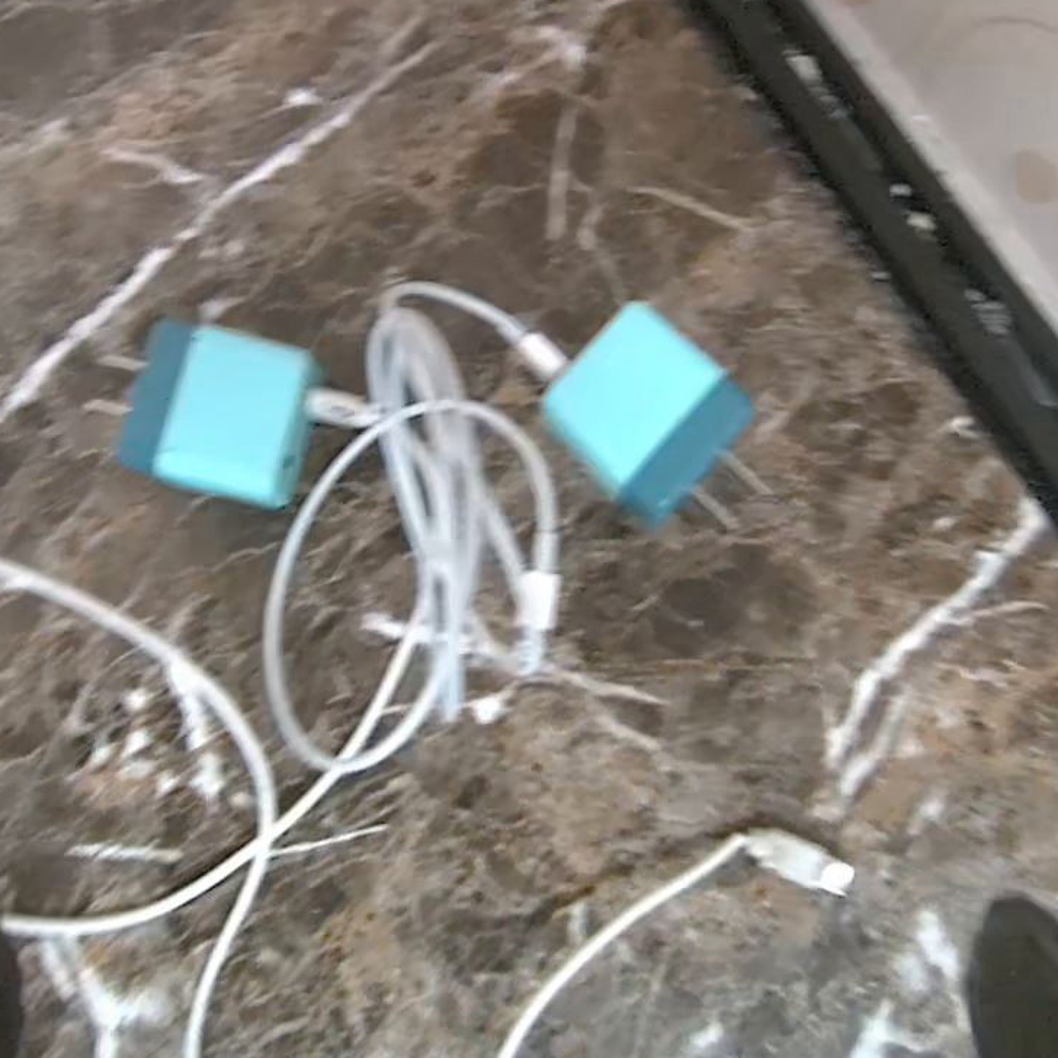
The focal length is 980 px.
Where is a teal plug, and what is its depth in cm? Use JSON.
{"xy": [644, 407], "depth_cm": 26.3}
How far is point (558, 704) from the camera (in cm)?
27.0
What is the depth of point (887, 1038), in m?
0.246
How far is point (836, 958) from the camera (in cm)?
25.1
